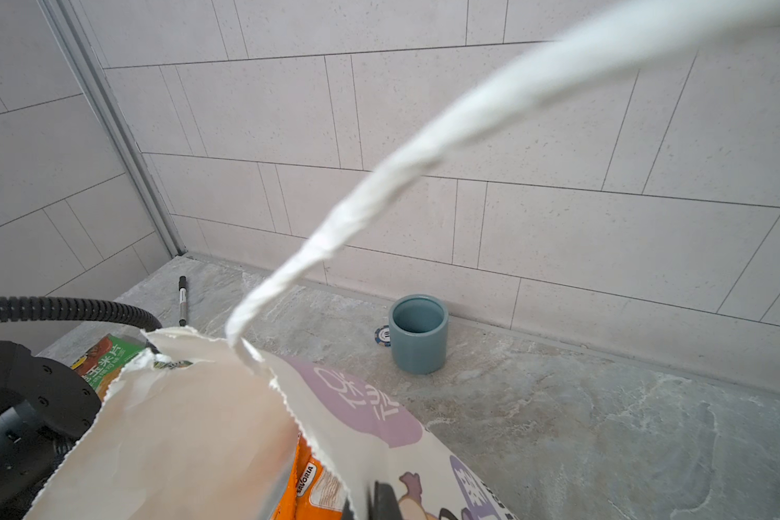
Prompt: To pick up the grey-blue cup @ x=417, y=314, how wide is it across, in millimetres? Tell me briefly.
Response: Approximately 70 mm.

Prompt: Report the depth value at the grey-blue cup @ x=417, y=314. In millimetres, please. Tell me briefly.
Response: 479 mm.

